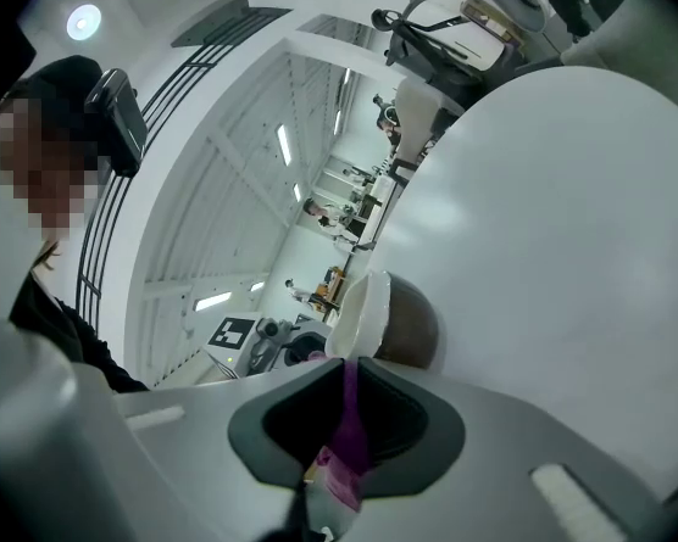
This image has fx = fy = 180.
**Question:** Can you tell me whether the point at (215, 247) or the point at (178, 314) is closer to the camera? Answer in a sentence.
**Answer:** The point at (178, 314) is closest.

